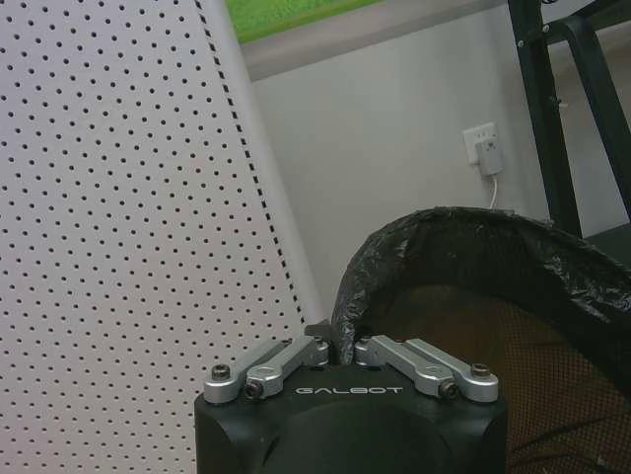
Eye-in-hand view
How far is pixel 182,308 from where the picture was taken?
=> 16.5 in
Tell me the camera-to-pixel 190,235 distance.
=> 16.1 in
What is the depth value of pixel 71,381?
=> 16.5 in
